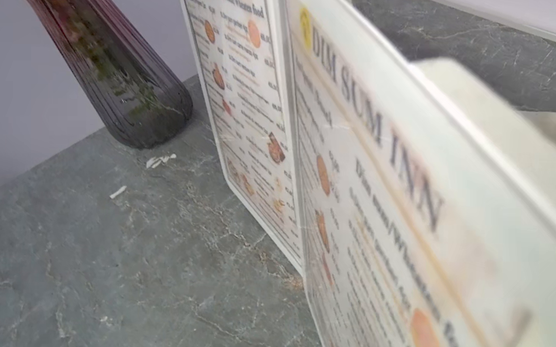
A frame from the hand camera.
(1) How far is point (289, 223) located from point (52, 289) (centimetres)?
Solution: 26.5 centimetres.
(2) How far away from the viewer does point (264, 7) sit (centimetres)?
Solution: 19.1 centimetres.
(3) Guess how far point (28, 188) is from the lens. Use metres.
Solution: 0.563 metres.
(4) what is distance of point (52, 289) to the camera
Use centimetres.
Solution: 40.8 centimetres.
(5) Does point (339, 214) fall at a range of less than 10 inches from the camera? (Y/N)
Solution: Y.
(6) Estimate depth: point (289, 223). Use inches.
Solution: 10.6 inches.
